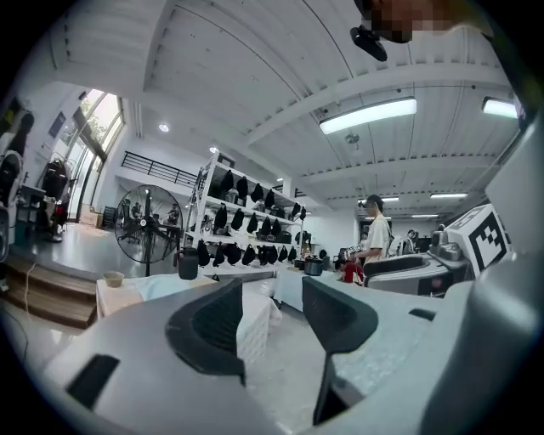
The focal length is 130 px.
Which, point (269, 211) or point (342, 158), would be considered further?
point (342, 158)

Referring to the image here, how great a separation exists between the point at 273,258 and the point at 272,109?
2324mm

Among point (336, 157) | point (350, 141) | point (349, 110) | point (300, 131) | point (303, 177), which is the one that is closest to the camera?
point (349, 110)

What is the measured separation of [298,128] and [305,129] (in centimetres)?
12.2

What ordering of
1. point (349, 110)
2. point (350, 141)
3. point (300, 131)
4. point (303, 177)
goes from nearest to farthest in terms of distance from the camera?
point (349, 110) → point (350, 141) → point (300, 131) → point (303, 177)

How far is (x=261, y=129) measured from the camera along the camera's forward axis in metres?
1.966

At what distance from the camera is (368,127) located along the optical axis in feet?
5.226

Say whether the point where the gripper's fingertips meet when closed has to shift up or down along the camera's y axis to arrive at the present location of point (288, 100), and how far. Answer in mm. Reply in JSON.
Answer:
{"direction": "up", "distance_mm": 1696}

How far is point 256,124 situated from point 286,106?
65.0 centimetres

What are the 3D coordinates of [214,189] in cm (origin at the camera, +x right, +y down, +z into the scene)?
(-72.1, -31.7, 148.5)

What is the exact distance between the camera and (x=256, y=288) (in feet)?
6.569

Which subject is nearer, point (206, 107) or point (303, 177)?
point (206, 107)

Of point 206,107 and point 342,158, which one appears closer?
point 206,107

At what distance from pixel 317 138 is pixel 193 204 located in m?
2.399

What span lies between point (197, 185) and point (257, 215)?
39.14 inches

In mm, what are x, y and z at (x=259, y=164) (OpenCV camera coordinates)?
(-310, -1170, 2806)

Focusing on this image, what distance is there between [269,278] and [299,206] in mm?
1680

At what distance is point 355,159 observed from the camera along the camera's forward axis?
2.486 m

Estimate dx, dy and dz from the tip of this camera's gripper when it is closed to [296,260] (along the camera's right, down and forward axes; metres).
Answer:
(0.384, 0.715, 2.003)

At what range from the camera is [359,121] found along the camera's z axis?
120.3cm

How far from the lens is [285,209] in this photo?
8.881ft

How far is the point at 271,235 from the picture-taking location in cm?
229.4

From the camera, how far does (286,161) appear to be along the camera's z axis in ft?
9.912

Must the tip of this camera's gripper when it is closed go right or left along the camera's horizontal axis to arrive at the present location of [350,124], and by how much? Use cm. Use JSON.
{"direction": "right", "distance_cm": 98.0}

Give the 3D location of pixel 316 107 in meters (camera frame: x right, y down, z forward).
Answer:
(0.560, -1.401, 1.324)

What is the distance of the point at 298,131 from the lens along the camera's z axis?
2040 millimetres

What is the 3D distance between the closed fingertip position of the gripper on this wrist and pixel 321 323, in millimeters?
52
